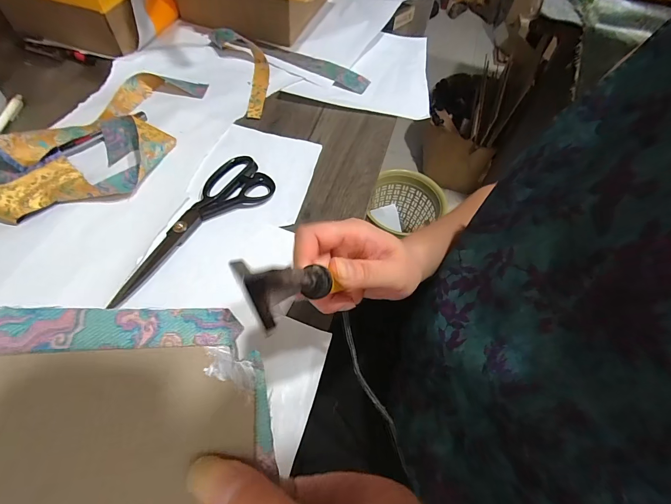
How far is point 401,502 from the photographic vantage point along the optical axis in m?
0.164

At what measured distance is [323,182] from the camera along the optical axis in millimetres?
453

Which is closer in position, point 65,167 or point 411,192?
point 65,167

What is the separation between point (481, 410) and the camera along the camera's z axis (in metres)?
0.234

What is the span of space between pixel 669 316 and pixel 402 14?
28.26 inches

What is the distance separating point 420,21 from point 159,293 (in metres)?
0.734

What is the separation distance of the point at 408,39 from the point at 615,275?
0.650 meters

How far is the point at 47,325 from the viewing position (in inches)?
4.78

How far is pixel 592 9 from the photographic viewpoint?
0.773 metres

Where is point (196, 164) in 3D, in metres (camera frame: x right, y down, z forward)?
(-0.183, -0.115, 0.454)

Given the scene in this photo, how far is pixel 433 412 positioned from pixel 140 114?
527mm

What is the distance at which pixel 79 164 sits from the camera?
430 millimetres

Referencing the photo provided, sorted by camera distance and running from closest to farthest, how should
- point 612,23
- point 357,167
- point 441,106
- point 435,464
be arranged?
point 435,464
point 357,167
point 612,23
point 441,106

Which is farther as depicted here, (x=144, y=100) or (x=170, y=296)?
(x=144, y=100)

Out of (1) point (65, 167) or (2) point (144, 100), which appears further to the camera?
(2) point (144, 100)

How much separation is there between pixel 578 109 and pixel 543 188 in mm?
61

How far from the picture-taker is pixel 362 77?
0.574m

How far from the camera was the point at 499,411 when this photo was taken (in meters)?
0.217

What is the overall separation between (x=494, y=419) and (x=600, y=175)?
0.171m

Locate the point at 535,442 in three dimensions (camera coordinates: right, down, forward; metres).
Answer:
(0.111, 0.106, 0.191)

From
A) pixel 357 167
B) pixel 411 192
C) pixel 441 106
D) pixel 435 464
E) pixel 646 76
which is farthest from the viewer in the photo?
pixel 441 106

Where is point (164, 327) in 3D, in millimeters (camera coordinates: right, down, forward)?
(-67, 30, 135)

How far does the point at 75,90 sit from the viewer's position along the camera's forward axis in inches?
21.22
